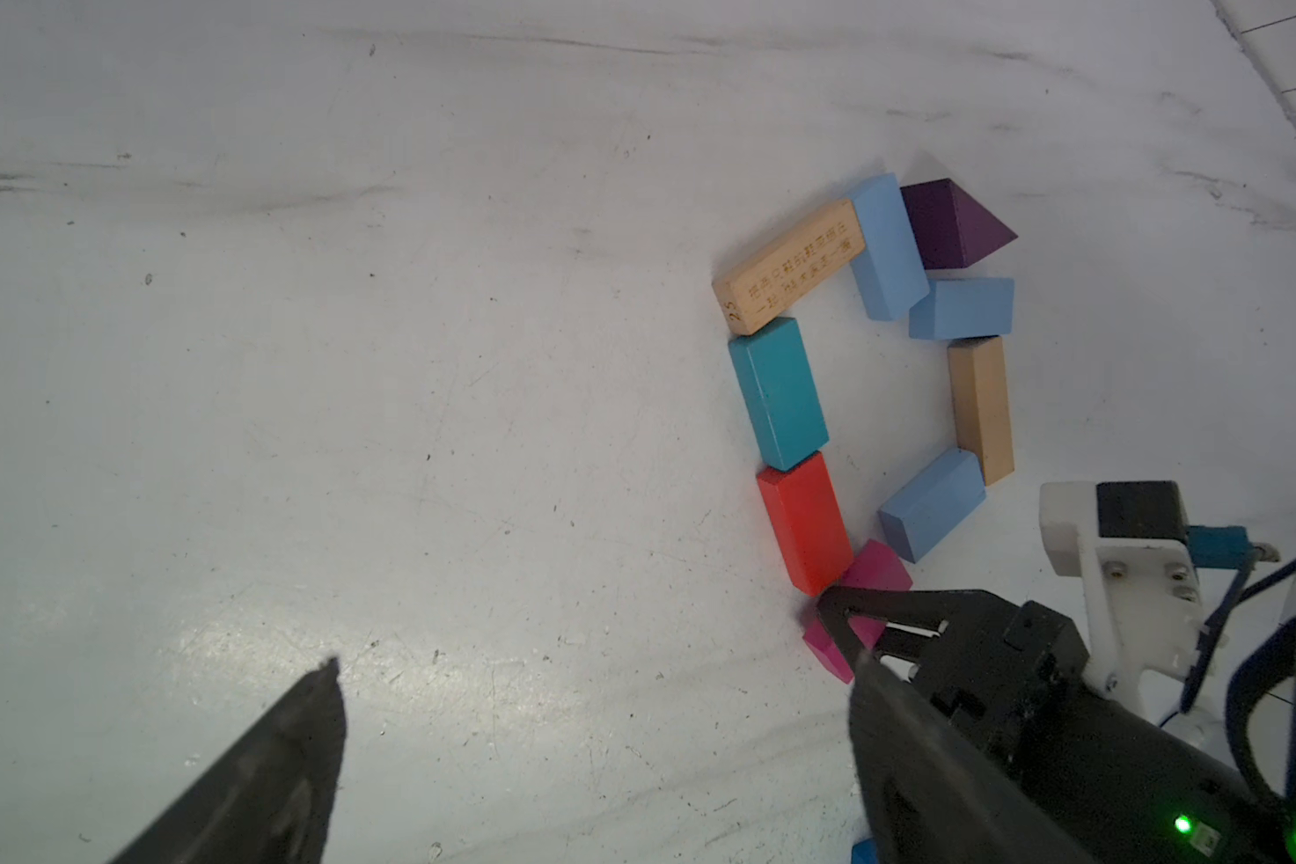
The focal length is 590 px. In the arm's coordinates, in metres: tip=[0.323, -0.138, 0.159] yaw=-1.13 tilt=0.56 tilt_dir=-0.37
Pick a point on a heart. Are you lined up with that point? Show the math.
Heart: at (779, 392)
Spot straight below the gripper: (416, 460)
Error right in the image ≈ 0.157 m
Error up in the image ≈ 0.017 m
Image right, in the arm's axes = (cos(yaw), sin(yaw)) = (cos(-1.13), sin(-1.13)) = (0.427, -0.904)
Image up, in the arm's axes = (-sin(yaw), cos(yaw)) = (0.904, 0.427)
Move = error right × image right + error up × image up = 0.157 × (0.427, -0.904) + 0.017 × (0.904, 0.427) = (0.082, -0.135) m
Target = tip + move = (0.323, -0.138) + (0.082, -0.135) = (0.405, -0.273) m
Length of the move = √(0.082² + (-0.135)²) = 0.158 m
Lined up (within 0.02 m)? 0.158 ≥ 0.02, so no
